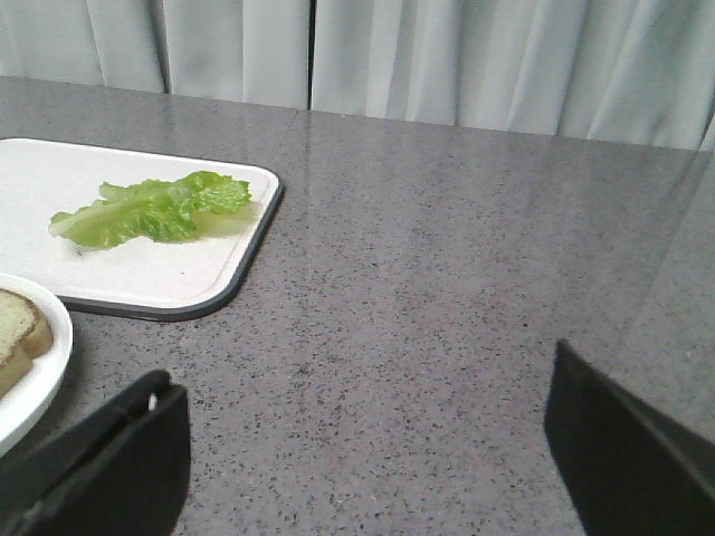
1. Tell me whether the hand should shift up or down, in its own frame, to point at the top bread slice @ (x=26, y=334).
Go down.
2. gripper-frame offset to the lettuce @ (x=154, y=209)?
Go 17.1 cm to the left, 5.4 cm down and 34.3 cm forward.
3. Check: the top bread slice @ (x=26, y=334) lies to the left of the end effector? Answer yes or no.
Yes
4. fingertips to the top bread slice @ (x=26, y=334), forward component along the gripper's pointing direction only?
About 18.9 cm, forward only.
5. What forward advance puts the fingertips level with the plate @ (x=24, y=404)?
About 15.3 cm, forward only.
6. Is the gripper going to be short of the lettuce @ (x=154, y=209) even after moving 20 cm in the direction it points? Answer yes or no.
Yes
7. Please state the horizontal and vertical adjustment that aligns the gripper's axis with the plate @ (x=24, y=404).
To line the gripper up with the plate @ (x=24, y=404) in its own frame, it should move 18.2 cm to the left and 11.0 cm down.
